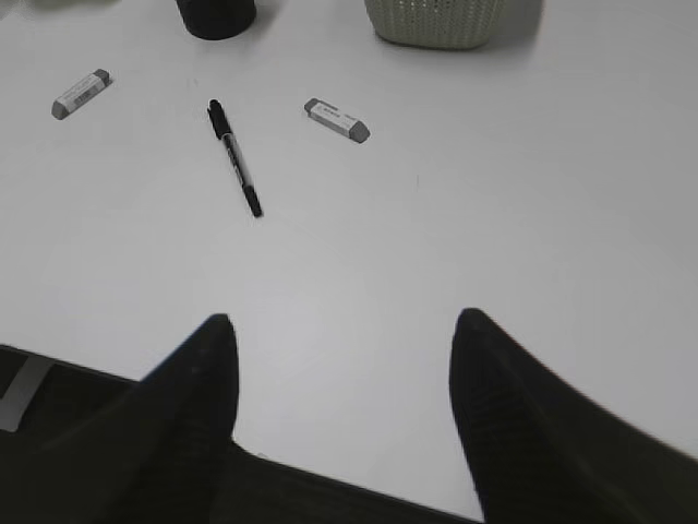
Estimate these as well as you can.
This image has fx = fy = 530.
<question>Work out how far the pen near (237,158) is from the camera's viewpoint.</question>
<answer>Close to 45.5 cm.</answer>
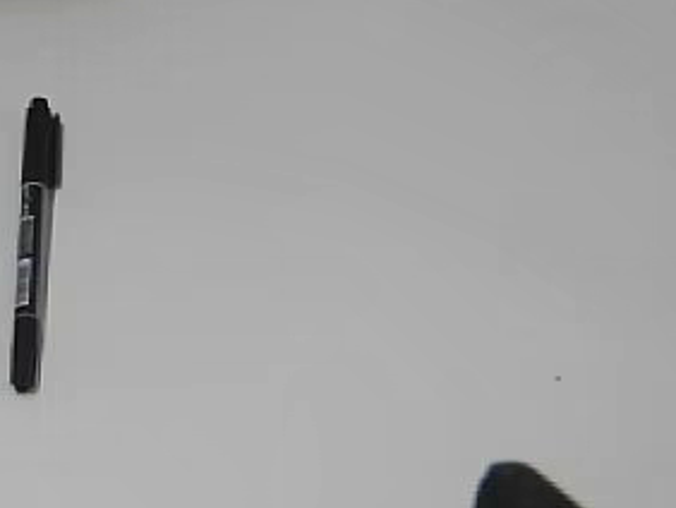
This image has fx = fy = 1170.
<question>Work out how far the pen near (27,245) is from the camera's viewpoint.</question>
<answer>Close to 41.7 cm.</answer>
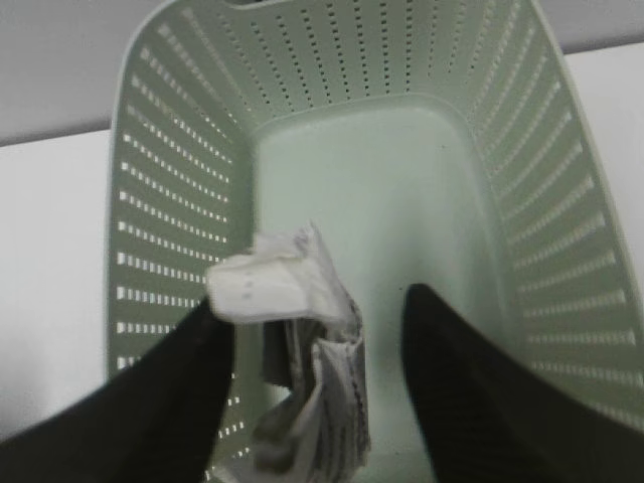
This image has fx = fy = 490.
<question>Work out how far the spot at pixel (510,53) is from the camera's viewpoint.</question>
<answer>Close to 18.0 cm.</answer>
